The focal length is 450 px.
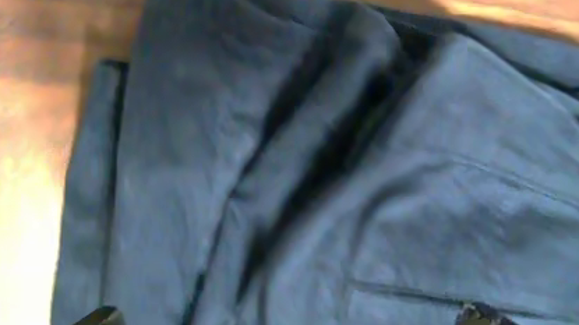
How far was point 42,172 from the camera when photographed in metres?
0.158

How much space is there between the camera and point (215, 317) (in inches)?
7.08

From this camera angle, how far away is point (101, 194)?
16.5 centimetres

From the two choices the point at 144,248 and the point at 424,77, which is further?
the point at 424,77

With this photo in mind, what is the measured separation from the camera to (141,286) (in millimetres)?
169

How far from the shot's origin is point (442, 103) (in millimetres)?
200

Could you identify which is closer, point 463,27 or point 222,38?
point 222,38

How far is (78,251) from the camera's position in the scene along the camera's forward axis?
0.165 metres

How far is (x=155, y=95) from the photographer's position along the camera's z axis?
0.164m

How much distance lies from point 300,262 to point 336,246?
0.018 meters

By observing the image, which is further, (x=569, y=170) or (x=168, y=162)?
(x=569, y=170)

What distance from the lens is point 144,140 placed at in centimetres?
16.3

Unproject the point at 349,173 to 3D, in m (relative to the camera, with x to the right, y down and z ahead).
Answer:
(0.025, 0.005, 0.192)

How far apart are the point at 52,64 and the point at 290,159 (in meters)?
0.093

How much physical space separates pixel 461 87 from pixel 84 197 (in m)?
0.161

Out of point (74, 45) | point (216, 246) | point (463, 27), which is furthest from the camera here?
point (463, 27)

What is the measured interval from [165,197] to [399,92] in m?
0.106

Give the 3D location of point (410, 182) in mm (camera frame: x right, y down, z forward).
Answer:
(54, 9, 202)

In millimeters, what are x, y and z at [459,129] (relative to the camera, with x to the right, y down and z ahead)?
(77, -15, 206)

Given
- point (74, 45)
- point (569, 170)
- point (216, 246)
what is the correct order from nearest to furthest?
point (74, 45) < point (216, 246) < point (569, 170)

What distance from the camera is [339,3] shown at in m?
0.183

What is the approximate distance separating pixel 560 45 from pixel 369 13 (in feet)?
0.349

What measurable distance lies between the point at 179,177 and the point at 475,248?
146 mm
